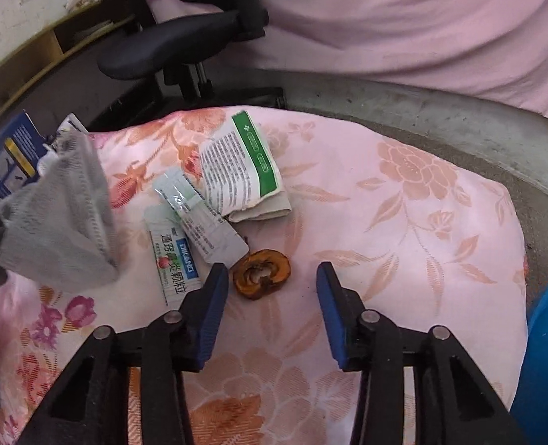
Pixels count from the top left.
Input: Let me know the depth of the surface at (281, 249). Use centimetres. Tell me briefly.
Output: 12.7 cm from the camera.
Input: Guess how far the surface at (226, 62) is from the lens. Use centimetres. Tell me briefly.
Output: About 81.7 cm from the camera.
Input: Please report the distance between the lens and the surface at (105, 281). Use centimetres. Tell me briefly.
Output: The depth is 10.8 cm.
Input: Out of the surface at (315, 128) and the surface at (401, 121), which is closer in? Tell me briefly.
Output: The closer one is the surface at (315, 128).
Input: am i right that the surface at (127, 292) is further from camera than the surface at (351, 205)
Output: no
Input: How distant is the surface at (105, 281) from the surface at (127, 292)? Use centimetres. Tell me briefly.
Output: Just about 1.6 cm.
